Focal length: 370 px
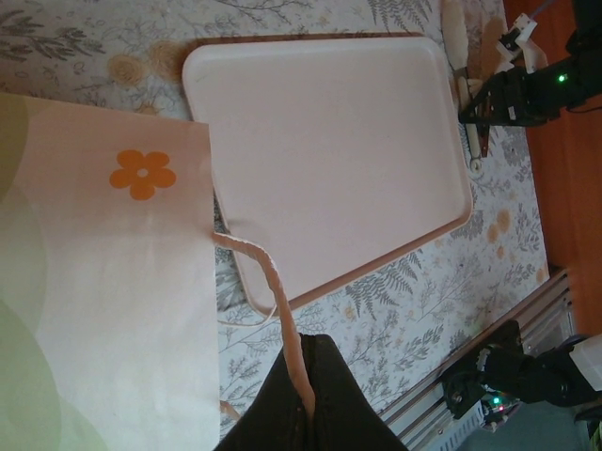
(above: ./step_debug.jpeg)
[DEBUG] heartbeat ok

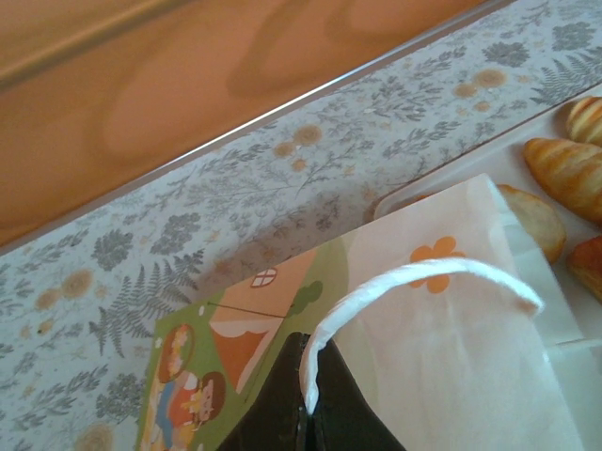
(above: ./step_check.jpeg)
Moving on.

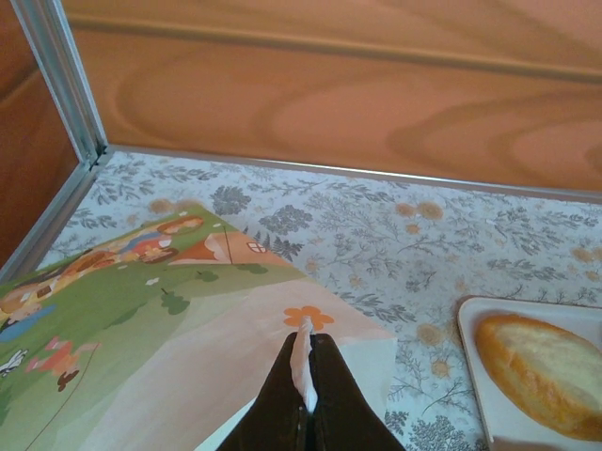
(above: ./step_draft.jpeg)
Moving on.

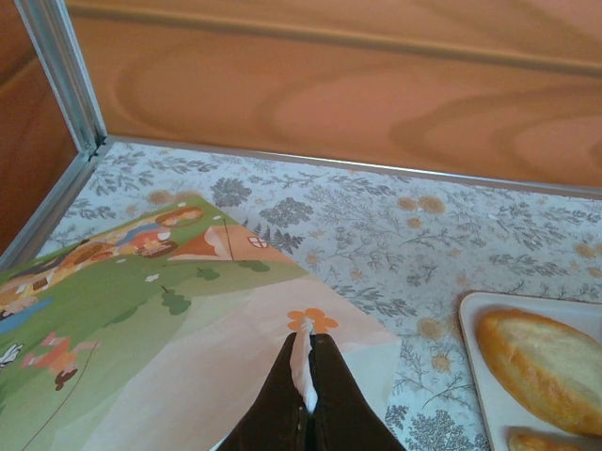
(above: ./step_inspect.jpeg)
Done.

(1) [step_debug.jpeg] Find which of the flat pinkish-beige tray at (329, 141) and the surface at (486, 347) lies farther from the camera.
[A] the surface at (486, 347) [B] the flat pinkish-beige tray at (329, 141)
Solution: A
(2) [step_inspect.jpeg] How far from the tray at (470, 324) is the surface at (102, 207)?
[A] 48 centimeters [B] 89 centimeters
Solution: A
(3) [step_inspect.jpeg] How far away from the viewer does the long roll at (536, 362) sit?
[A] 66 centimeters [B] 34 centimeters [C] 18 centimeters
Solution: B
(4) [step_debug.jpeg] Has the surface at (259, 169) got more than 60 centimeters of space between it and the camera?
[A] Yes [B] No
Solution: B
